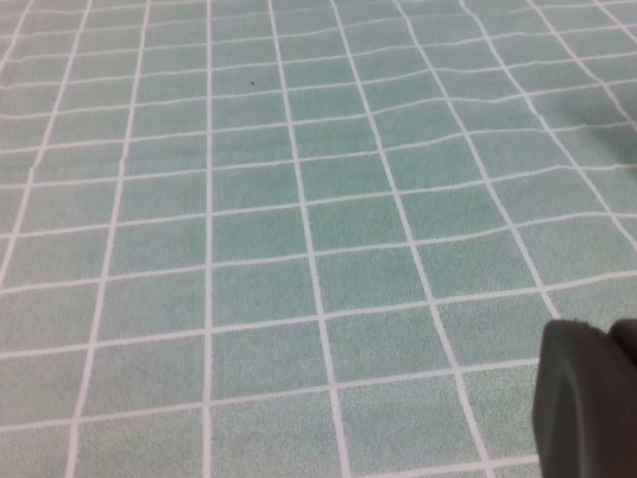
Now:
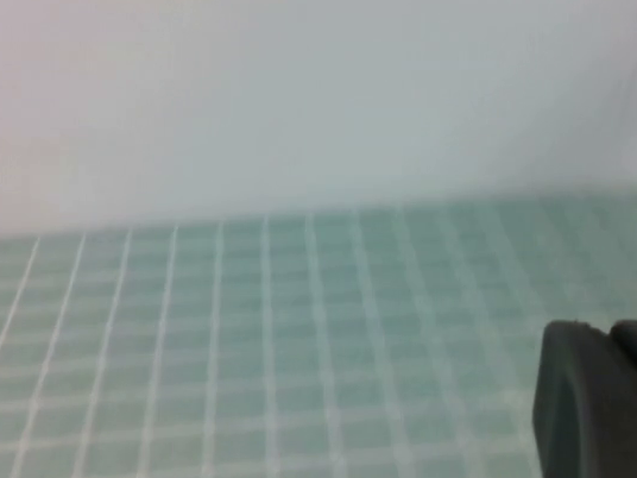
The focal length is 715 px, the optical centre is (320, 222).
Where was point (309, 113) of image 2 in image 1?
out of view
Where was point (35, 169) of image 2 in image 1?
out of view
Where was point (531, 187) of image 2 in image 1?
out of view
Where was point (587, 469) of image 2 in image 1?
on the gripper
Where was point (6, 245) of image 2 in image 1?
out of view
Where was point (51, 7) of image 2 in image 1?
out of view
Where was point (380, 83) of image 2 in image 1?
out of view
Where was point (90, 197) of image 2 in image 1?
out of view
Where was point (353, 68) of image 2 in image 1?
out of view
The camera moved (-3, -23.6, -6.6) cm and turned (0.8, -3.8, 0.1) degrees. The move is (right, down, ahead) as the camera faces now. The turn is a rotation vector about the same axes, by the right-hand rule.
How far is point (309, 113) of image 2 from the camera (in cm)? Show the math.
In image 1: out of view, so can't triangulate
Depth by eye ≈ 62.0 cm
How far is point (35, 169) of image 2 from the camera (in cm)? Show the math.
In image 1: out of view, so can't triangulate
Depth by eye ≈ 63.5 cm
